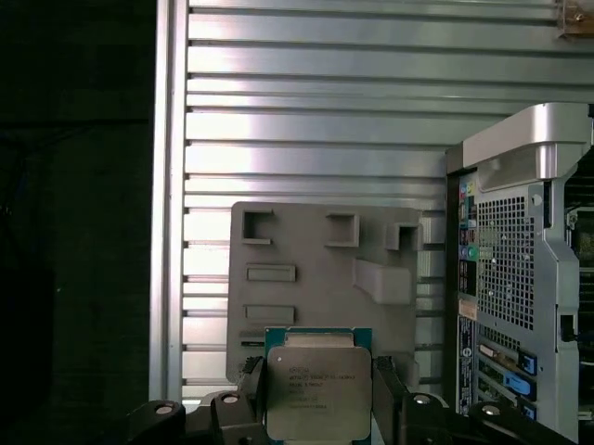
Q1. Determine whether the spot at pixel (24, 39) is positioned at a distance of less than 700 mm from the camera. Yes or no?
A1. no

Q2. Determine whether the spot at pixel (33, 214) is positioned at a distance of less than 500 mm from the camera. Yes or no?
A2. no

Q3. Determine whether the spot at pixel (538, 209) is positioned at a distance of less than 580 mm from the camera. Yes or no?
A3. yes

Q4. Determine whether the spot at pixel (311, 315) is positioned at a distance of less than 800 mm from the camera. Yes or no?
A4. yes

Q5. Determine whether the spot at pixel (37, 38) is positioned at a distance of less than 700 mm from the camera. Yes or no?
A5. no

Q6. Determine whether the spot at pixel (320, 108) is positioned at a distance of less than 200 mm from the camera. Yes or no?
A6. no

